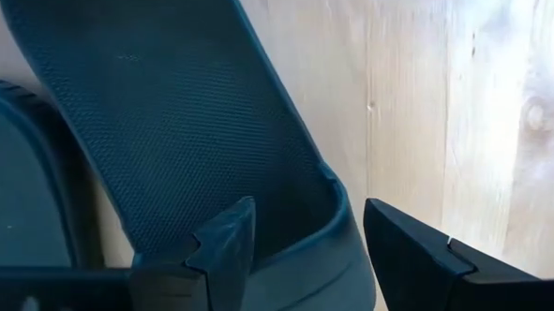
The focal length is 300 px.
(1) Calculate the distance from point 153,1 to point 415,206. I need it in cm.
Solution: 16.9
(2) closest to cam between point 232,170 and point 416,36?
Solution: point 232,170
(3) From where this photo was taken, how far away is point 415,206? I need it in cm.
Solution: 17.8
